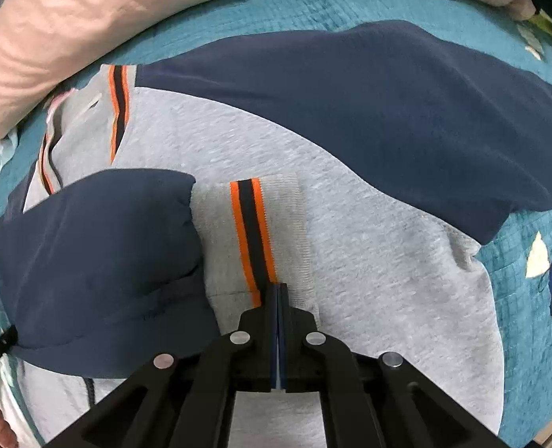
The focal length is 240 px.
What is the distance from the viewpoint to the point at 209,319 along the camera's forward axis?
0.376ft

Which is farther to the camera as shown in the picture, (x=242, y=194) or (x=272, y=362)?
(x=242, y=194)

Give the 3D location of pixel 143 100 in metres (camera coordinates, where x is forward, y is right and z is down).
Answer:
(0.151, -0.103, -0.097)

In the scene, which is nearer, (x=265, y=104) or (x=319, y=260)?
(x=319, y=260)

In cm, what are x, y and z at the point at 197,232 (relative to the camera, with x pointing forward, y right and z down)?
(12.2, -4.1, 0.4)

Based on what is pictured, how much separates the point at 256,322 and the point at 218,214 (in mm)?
58

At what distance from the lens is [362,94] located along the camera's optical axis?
12.8 cm

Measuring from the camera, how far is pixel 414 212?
10.9 centimetres

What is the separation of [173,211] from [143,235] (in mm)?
21

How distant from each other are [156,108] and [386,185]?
6.40 inches

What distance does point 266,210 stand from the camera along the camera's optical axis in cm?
11.9

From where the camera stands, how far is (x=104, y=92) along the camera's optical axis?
15.4 centimetres

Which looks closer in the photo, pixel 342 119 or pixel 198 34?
pixel 342 119

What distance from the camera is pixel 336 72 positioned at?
0.435 feet

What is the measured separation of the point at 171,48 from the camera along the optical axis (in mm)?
176

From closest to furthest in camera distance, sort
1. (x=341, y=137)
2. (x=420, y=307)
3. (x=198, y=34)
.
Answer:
(x=420, y=307), (x=341, y=137), (x=198, y=34)

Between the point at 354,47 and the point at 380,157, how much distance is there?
0.303 ft

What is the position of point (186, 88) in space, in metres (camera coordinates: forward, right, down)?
(0.149, -0.065, -0.099)

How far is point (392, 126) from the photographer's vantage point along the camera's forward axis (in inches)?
4.78

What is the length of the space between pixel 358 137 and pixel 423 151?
0.129 ft

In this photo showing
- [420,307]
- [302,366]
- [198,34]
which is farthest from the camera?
[198,34]

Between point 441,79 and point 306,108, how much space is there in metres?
0.11

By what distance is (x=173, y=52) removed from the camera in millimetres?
174
